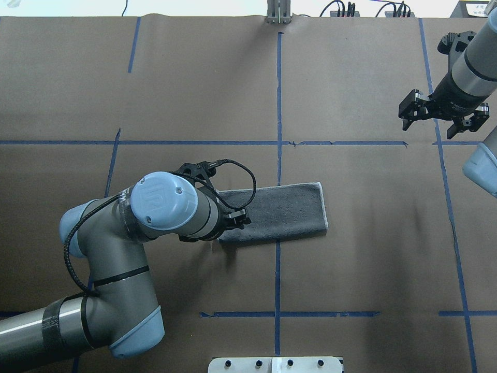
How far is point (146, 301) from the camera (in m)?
0.51
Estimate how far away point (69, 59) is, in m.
0.98
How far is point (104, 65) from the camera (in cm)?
97.6
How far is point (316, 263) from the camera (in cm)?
79.2
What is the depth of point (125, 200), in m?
0.50
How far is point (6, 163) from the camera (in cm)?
87.2
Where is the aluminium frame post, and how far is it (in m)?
(278, 11), 0.990 m
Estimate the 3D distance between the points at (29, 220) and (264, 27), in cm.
76.8
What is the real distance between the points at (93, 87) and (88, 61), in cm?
9.2
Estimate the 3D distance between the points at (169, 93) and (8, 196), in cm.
44.5
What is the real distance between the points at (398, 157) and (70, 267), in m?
0.79
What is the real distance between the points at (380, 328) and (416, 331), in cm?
7.4
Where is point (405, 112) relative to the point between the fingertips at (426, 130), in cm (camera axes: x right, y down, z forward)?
-6.5, -2.3, -6.5
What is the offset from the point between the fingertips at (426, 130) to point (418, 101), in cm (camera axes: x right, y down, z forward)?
-5.2, -3.6, -9.6
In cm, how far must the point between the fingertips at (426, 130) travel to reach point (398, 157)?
16.0
